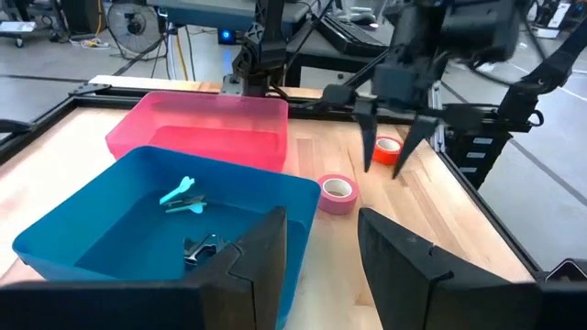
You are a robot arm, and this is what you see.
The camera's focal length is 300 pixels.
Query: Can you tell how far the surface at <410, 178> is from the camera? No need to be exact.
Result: 51cm
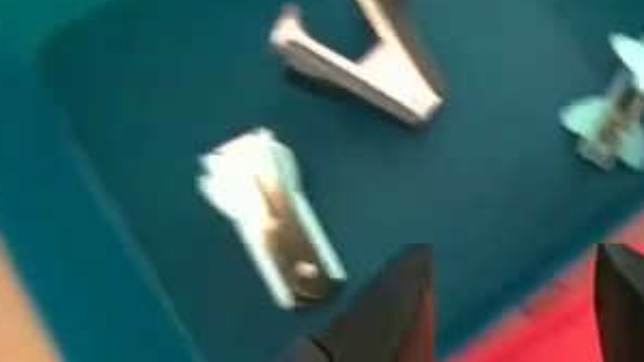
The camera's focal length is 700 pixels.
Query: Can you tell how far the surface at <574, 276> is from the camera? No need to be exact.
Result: 22cm
